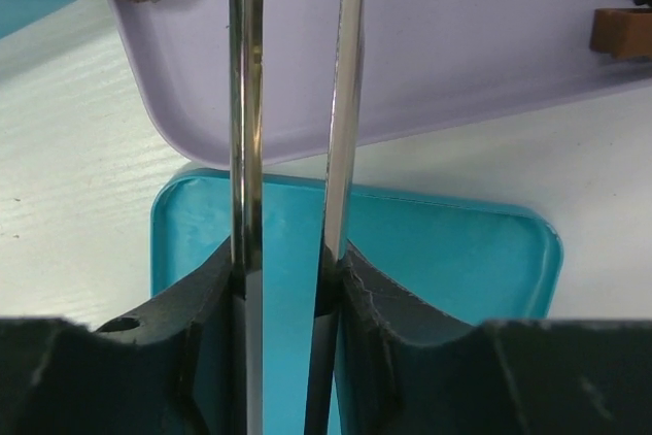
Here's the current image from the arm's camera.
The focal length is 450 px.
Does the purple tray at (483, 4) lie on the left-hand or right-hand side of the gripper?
right
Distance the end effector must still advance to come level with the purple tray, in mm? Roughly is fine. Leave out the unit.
78
